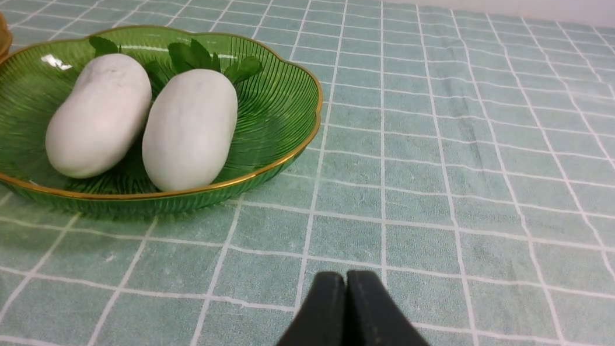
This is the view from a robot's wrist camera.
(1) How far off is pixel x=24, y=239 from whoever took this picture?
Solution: 31.6 cm.
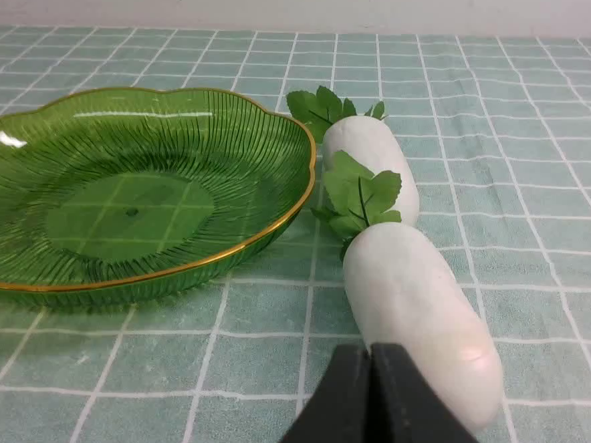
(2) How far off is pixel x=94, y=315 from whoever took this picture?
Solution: 33.9 cm.
